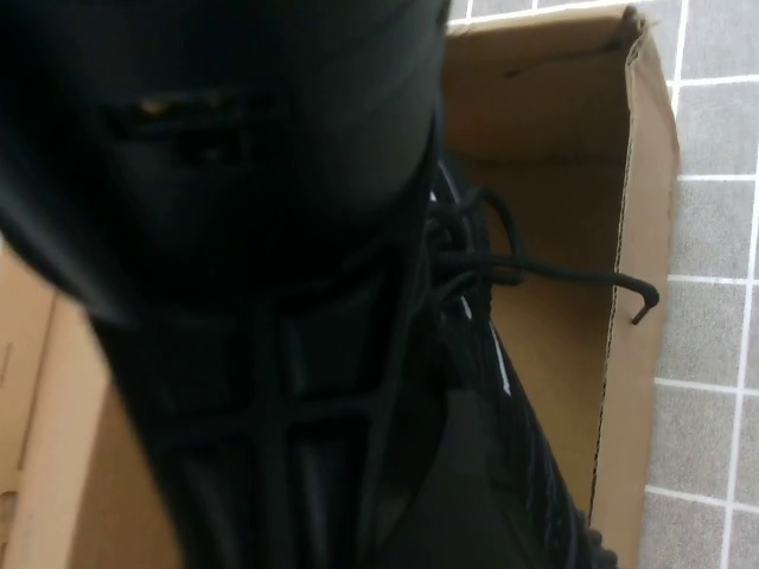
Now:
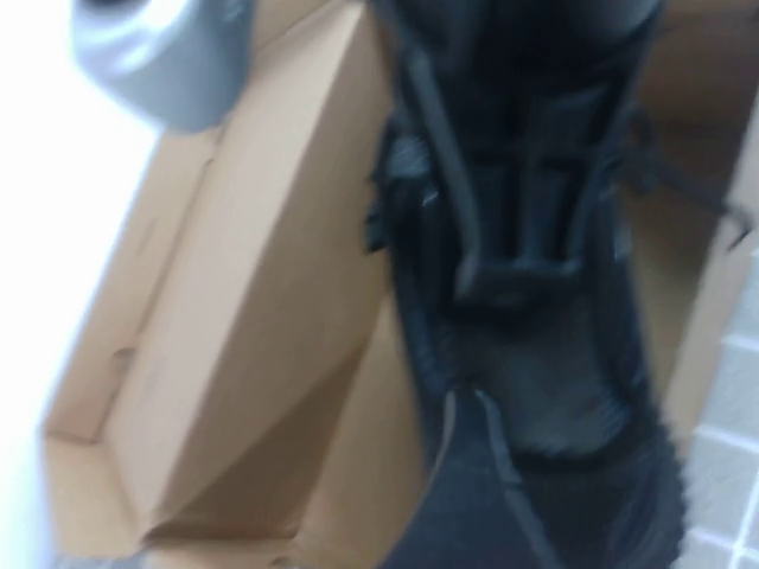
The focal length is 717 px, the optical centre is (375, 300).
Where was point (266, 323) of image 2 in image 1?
[135, 464]
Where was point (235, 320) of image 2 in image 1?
[92, 475]
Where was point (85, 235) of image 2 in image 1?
out of view
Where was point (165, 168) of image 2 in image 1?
[11, 283]
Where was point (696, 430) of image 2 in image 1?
[644, 492]
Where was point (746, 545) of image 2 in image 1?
out of view
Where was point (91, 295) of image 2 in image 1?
out of view
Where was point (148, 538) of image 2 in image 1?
out of view
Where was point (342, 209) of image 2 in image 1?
hidden
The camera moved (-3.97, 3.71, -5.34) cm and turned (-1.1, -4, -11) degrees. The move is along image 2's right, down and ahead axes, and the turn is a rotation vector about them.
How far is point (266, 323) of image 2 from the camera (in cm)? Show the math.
In image 1: (135, 464)
Lens distortion: small
Without the rotation = (135, 464) rotated by (1.1, 4, 11) degrees = (165, 403)
Parallax in x = 165 − 266 = -101 px
Pixels from centre = 165 − 375 = -210 px
Depth = (focal length × move right − pixels from centre × move ahead) ÷ parallax = (717 × (-3.97) − (-210) × (-5.34)) ÷ (-101) = (-2846.49 − 1121.4) ÷ (-101) = -3967.89 ÷ (-101) = 39.3 cm
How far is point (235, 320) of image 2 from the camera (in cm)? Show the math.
In image 1: (92, 475)
Lens distortion: small
Without the rotation = (92, 475) rotated by (1.1, 4, 11) degrees = (123, 406)
Parallax in x = 123 − 235 = -112 px
Pixels from centre = 123 − 375 = -252 px
Depth = (focal length × move right − pixels from centre × move ahead) ÷ parallax = (717 × (-3.97) − (-252) × (-5.34)) ÷ (-112) = (-2846.49 − 1345.68) ÷ (-112) = -4192.17 ÷ (-112) = 37.4 cm
